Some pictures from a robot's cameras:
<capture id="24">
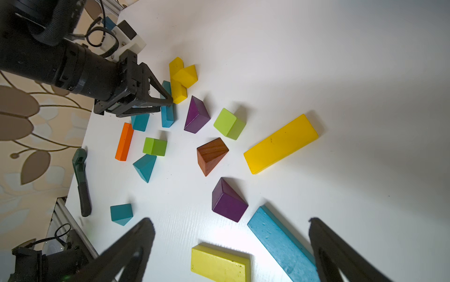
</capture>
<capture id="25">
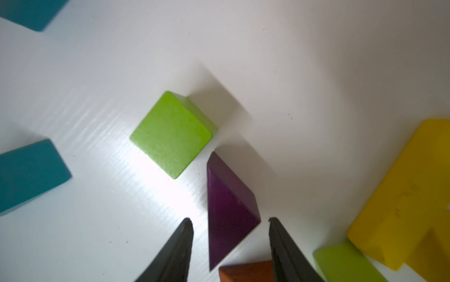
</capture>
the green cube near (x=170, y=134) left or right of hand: Left.
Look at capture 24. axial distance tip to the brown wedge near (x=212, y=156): 13.5 centimetres.
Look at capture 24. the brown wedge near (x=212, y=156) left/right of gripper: Left.
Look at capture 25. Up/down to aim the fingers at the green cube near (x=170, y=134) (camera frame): Up.
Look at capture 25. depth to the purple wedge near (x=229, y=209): 8.4 centimetres.
